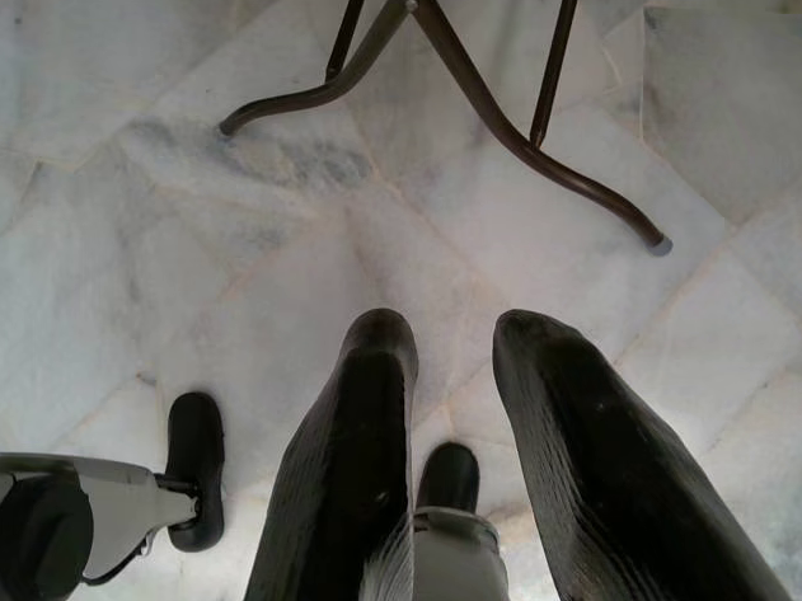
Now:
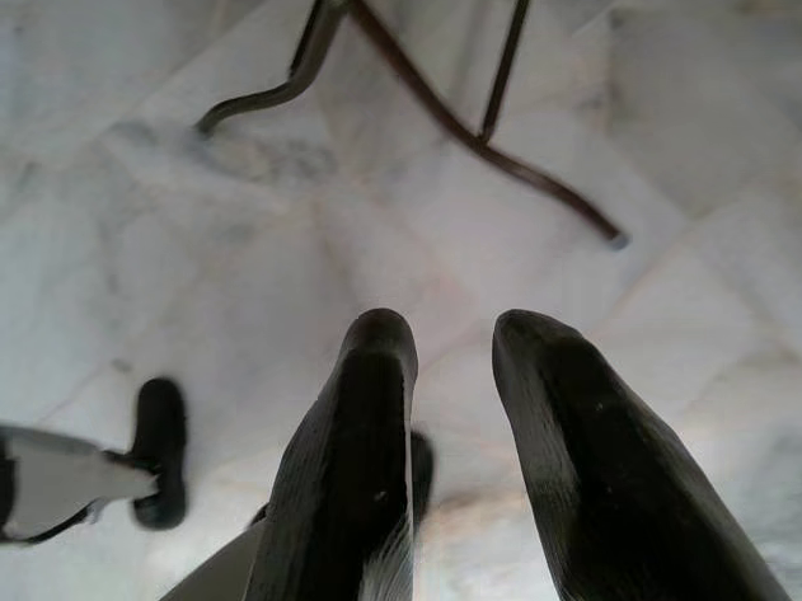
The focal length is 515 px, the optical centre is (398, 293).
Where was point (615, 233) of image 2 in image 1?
[659, 238]
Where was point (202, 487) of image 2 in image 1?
[239, 506]
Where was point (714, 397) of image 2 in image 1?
[760, 404]
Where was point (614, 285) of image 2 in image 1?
[657, 292]
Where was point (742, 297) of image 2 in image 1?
[785, 303]
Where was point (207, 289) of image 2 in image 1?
[236, 298]
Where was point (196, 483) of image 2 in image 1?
[232, 502]
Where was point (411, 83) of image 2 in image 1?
[470, 89]
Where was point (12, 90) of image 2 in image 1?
[15, 87]
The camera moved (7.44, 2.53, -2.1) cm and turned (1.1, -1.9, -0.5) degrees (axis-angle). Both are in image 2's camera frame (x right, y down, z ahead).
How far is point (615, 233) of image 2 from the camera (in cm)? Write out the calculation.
Match in image 1: (659, 238)
Lens distortion: small
Without the rotation = (659, 238) rotated by (-1.1, 1.9, 0.5) degrees = (681, 249)
Shift in x = 681 - 615 = 66 px
Pixels from centre = 681 - 398 = 283 px
Depth = (focal length * move right - pixels from centre * move ahead) / shift = (515 * 7.44 - 283 * (-2.1)) / 66 = (3831.6 - (-594.3)) / 66 = 4425.9 / 66 = 67.1 cm
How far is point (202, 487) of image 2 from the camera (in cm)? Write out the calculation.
Match in image 1: (239, 506)
Lens distortion: small
Without the rotation = (239, 506) rotated by (-1.1, 1.9, 0.5) degrees = (254, 514)
Shift in x = 254 - 202 = 52 px
Pixels from centre = 254 - 398 = -144 px
Depth = (focal length * move right - pixels from centre * move ahead) / shift = (515 * 7.44 - (-144) * (-2.1)) / 52 = (3831.6 - 302.4) / 52 = 3529.2 / 52 = 67.9 cm
